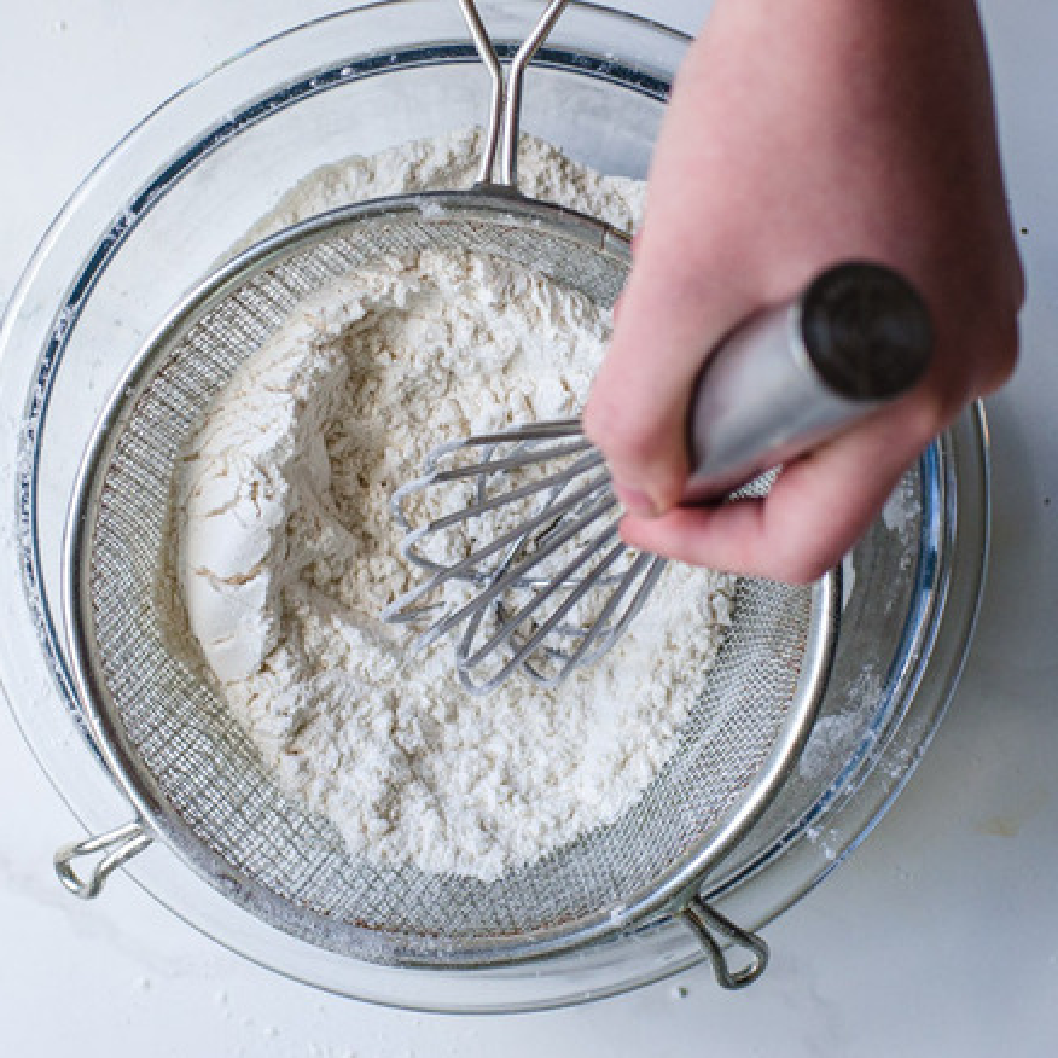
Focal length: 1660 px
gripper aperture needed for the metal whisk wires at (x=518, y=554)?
~65 millimetres
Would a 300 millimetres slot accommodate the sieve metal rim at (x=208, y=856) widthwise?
Yes
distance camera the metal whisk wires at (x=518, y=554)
~434 millimetres
